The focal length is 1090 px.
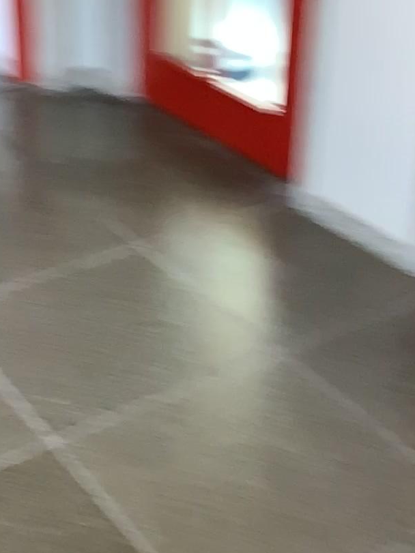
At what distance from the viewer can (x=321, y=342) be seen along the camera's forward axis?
2.90m

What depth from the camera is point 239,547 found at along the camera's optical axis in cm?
224

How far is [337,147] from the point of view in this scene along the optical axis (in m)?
3.45

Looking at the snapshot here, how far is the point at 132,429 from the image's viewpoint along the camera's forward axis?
8.42 feet

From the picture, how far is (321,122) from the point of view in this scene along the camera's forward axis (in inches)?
137

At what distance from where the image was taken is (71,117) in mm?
4241

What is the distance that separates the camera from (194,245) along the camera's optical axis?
11.0ft

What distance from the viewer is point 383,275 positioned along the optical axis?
3226 millimetres

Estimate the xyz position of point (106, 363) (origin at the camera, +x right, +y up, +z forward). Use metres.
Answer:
(-0.26, -0.22, 2.80)

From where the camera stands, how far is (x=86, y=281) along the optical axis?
124 inches
